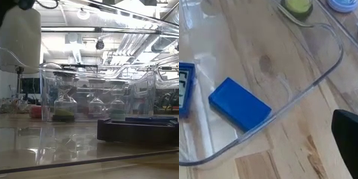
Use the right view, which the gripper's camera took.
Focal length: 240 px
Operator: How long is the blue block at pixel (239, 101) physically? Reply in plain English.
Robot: Around 6.0 cm long.
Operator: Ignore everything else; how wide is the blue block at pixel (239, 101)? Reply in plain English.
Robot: Probably around 3.6 cm.
